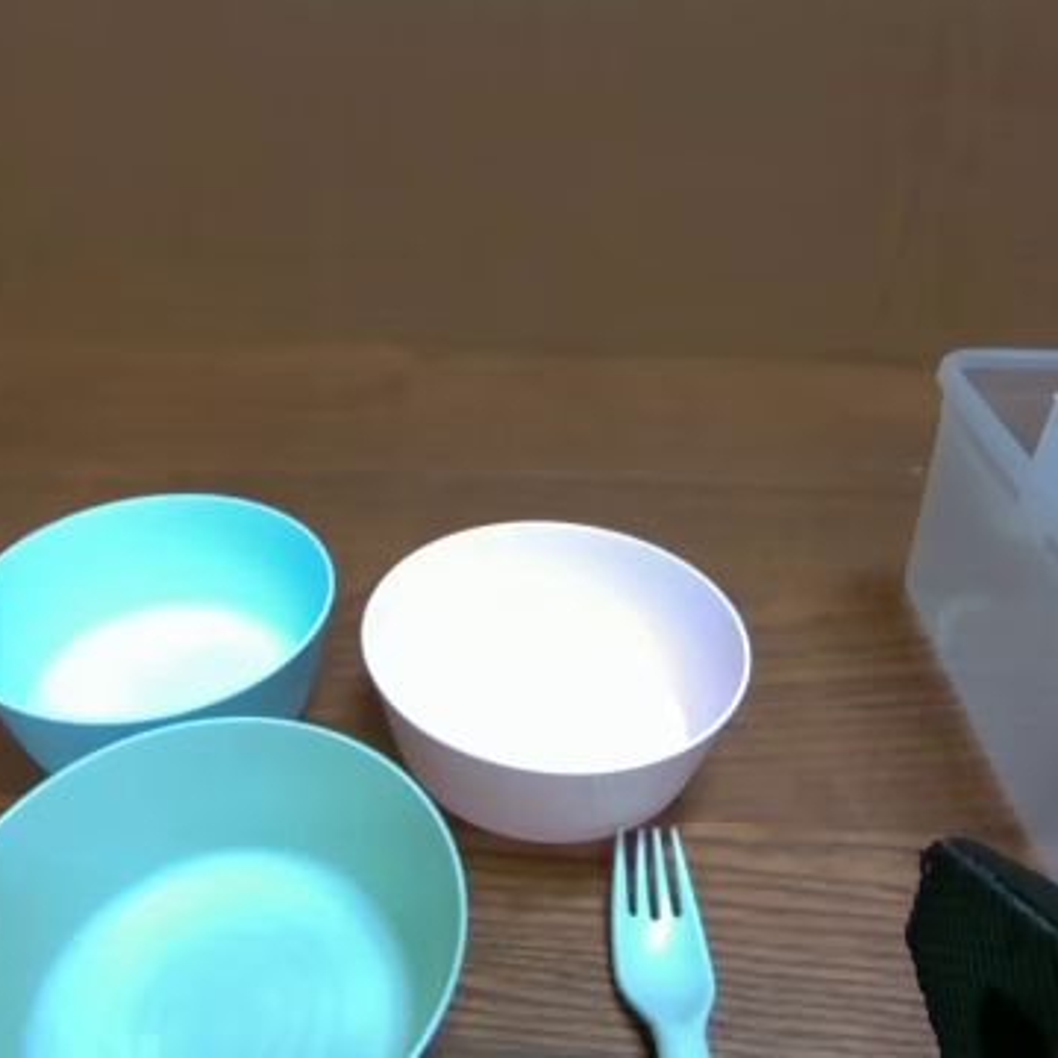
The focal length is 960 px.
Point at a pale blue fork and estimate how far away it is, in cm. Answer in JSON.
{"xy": [662, 953], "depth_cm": 24.6}
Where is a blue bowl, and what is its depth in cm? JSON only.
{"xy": [139, 621], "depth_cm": 36.0}
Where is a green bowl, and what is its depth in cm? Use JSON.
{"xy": [224, 897], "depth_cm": 26.3}
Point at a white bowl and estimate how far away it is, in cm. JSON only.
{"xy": [556, 645], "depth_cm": 34.5}
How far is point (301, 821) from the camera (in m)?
0.265
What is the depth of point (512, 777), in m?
0.254
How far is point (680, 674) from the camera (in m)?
0.319
